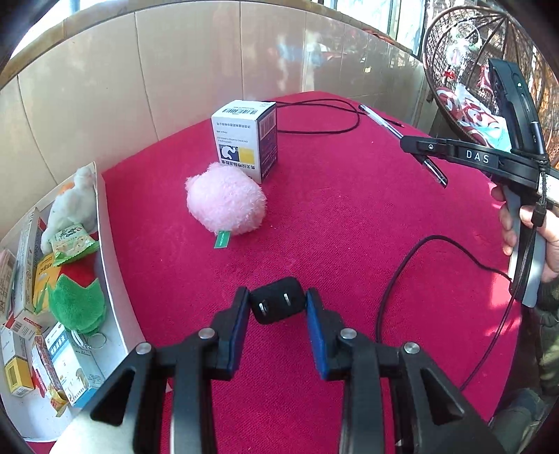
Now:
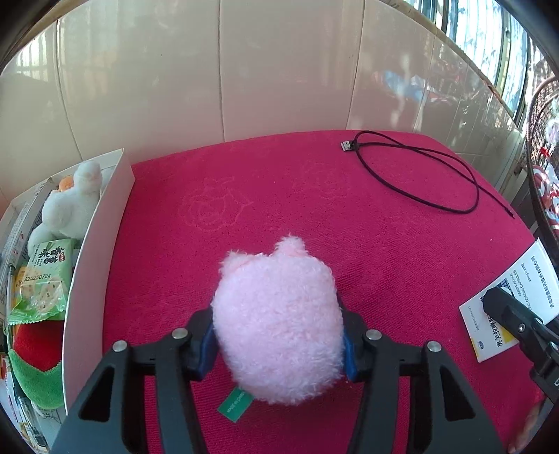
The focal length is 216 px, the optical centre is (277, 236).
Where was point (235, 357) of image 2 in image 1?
[204, 213]
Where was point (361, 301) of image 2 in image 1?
[269, 189]
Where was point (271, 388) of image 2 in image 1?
[225, 218]
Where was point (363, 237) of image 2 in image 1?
hidden
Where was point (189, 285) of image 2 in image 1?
[169, 214]
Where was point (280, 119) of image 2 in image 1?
[194, 113]
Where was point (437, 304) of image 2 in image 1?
[324, 181]
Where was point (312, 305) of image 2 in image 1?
[232, 178]
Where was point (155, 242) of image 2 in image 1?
[138, 205]
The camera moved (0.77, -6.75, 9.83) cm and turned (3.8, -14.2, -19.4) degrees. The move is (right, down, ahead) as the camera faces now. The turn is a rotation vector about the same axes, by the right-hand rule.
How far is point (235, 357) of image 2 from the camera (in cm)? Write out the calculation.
Match in image 1: (204, 213)
Lens distortion: too large to triangulate
Depth by eye ≈ 7.6 cm
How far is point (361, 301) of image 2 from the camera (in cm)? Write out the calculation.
Match in image 1: (269, 189)
Lens distortion: too large to triangulate
Depth by eye ≈ 12.6 cm
